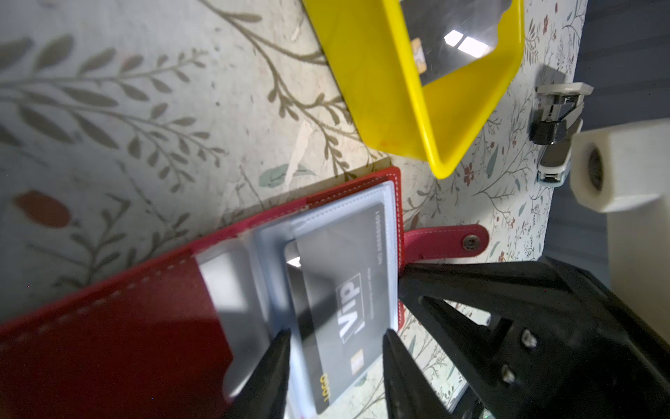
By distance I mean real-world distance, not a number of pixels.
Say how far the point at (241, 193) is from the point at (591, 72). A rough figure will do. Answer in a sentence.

The point at (241, 193) and the point at (591, 72) sit about 61 cm from each other.

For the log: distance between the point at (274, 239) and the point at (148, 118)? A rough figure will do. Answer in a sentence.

Taking depth into account, the point at (274, 239) and the point at (148, 118) are 5 cm apart.

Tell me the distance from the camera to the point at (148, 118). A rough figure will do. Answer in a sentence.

In camera coordinates, the point at (148, 118) has a depth of 6 cm.

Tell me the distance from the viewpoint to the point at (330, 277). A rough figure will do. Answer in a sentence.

Looking through the camera, the point at (330, 277) is about 10 cm away.

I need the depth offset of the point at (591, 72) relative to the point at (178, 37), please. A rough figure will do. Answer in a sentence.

Taking the point at (178, 37) as the reference, the point at (591, 72) is farther away by 34 cm.

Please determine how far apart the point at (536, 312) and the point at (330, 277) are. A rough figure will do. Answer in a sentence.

A string stretched from the point at (536, 312) to the point at (330, 277) would measure 8 cm.

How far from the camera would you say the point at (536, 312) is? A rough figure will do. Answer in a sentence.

Measured from the camera, the point at (536, 312) is 9 cm away.

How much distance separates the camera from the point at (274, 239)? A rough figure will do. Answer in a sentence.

Seen from the camera, the point at (274, 239) lies at a depth of 8 cm.

